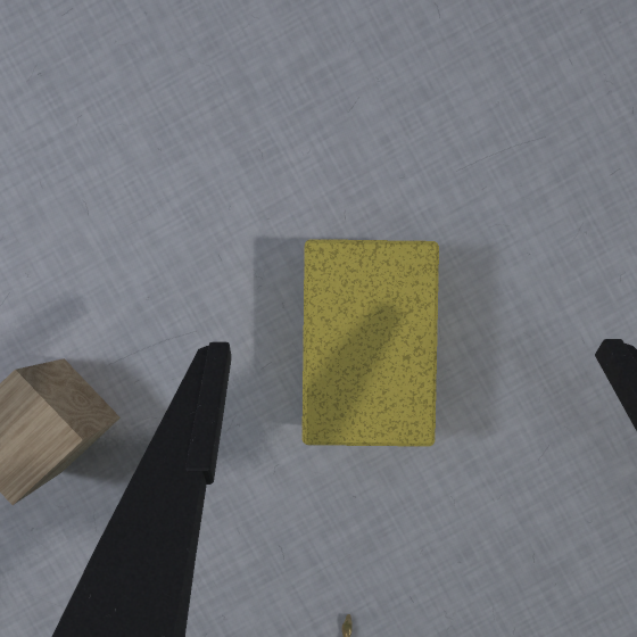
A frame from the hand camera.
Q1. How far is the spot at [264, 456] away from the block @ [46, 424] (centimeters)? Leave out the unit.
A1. 10.0

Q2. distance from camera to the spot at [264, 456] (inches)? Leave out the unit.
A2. 9.9

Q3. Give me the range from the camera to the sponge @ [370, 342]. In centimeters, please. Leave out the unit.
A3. 21.5

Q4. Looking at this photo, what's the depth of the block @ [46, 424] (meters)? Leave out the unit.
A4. 0.210

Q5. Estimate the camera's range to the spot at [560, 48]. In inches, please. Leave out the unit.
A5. 9.7

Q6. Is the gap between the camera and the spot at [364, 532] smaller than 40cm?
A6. Yes

